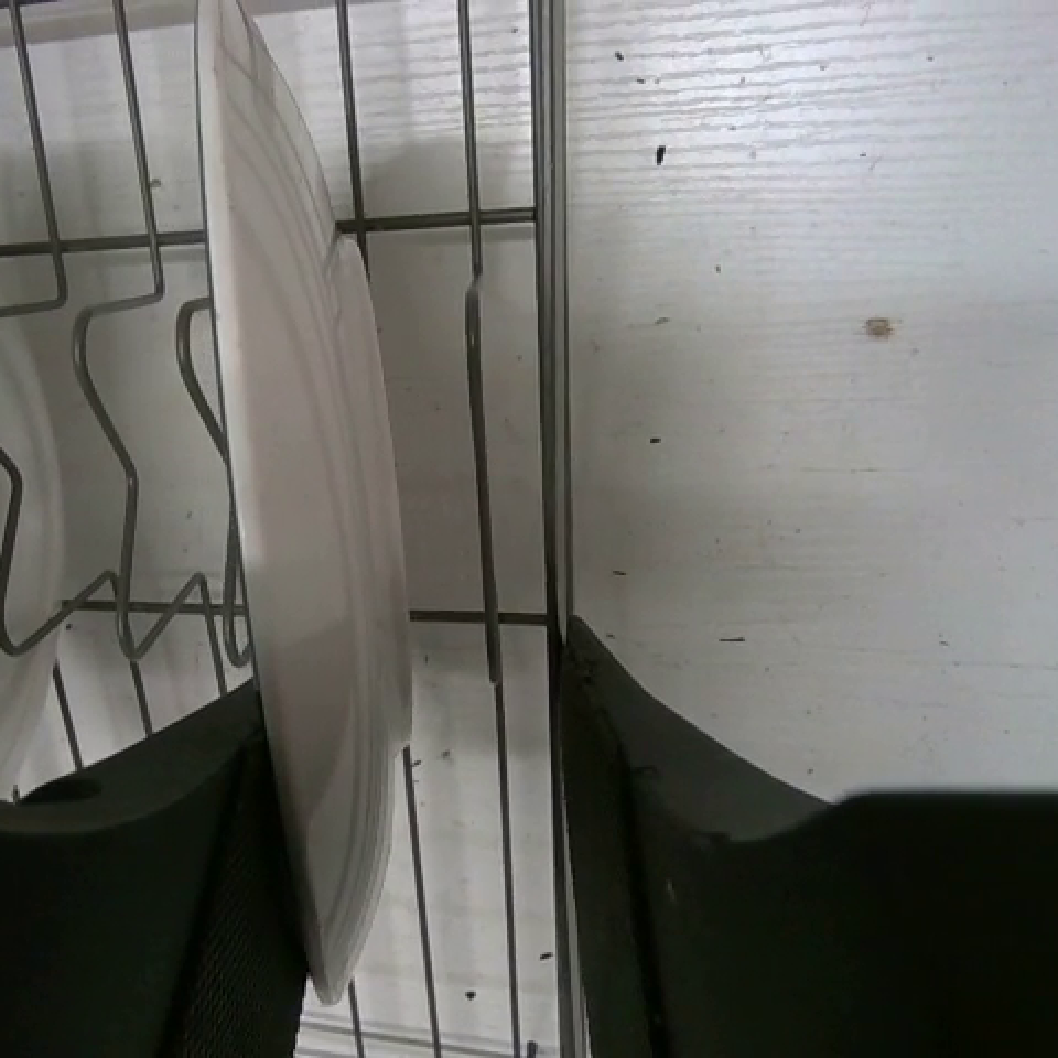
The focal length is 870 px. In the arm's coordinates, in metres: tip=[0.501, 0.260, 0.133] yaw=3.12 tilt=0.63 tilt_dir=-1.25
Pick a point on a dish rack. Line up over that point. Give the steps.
Dish rack: pixel (212, 600)
Spot straight below the gripper: (562, 489)
Error right in the picture ≈ -0.118 m
Error up in the picture ≈ -0.046 m
Picture right, in the arm's axes = (cos(yaw), sin(yaw)) = (cos(3.12), sin(3.12)) = (-1.000, 0.022)
Picture up, in the arm's axes = (-sin(yaw), cos(yaw)) = (-0.022, -1.000)
Move = error right × picture right + error up × picture up = -0.118 × (-1.000, 0.022) + (-0.046) × (-0.022, -1.000) = (0.119, 0.043) m
New position = tip + move = (0.501, 0.260) + (0.119, 0.043) = (0.620, 0.303) m
Distance to move = √(0.119² + 0.043²) = 0.127 m
Lined up to begin with (within 0.02 m)? 0.127 ≥ 0.02, so no
